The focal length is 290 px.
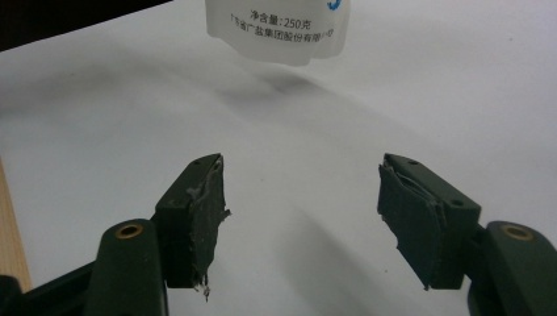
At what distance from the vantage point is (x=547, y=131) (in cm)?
17.0

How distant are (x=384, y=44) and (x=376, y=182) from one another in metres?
0.157

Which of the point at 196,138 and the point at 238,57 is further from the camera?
the point at 238,57

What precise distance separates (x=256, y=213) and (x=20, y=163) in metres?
0.162

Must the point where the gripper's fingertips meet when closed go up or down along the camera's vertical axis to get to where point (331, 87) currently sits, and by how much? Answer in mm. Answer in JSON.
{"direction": "up", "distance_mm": 59}

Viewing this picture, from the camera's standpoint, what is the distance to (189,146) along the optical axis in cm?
18.2

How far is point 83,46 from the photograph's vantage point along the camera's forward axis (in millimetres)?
296

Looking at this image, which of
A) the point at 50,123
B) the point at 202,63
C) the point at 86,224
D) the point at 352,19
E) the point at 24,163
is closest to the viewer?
the point at 86,224

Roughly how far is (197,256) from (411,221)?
58 millimetres

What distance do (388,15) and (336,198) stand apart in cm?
23.9

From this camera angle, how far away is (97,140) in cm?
19.4

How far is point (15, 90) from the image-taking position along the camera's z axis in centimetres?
24.6

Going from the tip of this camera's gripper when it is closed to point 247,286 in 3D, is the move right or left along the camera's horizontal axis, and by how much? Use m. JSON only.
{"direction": "left", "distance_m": 0.022}

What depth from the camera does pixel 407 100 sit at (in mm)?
199

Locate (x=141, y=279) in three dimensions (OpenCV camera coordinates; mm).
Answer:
(-25, 23, 53)

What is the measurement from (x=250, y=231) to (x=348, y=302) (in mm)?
54

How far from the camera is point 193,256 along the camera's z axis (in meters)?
0.070

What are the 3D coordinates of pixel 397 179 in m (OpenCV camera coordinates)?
(0.035, 0.007, 0.085)

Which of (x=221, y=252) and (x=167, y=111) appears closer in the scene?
(x=221, y=252)

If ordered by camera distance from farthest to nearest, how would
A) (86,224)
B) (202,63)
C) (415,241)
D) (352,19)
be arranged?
(352,19), (202,63), (86,224), (415,241)

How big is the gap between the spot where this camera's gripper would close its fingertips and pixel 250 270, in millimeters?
51

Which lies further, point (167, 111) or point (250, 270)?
point (167, 111)

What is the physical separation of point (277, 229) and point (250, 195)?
0.026 m

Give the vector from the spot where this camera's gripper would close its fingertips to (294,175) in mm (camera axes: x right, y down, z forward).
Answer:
(1, 4, 49)

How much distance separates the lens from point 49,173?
0.577 ft

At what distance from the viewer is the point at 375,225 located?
137mm

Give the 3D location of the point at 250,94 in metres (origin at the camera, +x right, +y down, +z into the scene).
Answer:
(-0.021, -0.048, 0.217)
